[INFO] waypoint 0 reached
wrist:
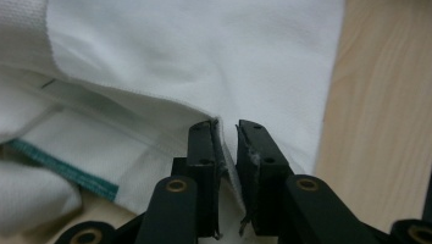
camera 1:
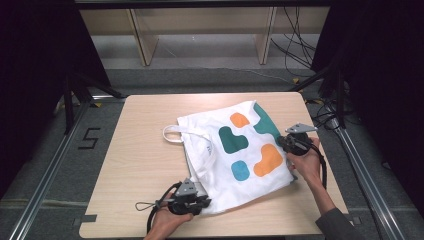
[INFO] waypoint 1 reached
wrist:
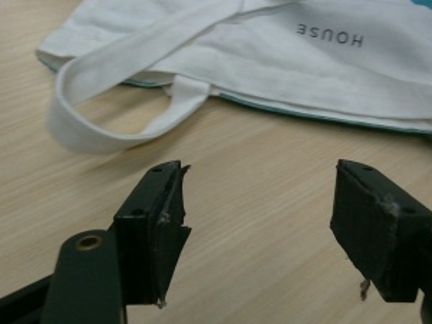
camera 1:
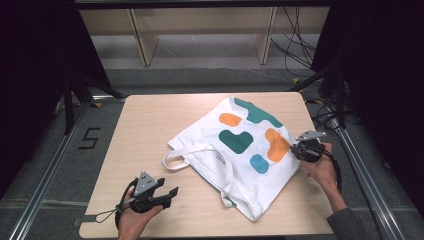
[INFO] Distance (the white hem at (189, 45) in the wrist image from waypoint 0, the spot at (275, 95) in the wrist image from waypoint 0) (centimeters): 6.5
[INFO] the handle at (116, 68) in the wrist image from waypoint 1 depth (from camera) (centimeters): 20.7
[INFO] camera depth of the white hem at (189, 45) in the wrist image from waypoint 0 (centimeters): 17.7
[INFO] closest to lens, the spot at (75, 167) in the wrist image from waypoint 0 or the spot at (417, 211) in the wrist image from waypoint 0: spot at (75, 167) in the wrist image from waypoint 0
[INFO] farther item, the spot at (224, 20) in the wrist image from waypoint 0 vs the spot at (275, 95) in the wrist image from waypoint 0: spot at (224, 20) in the wrist image from waypoint 0
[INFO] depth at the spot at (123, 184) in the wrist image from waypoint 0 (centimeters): 10.9
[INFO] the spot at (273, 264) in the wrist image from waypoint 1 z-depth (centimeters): 15.4
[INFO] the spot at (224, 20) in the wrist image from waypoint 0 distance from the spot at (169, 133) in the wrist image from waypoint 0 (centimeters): 11.1
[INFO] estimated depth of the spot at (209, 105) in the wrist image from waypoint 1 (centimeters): 22.1
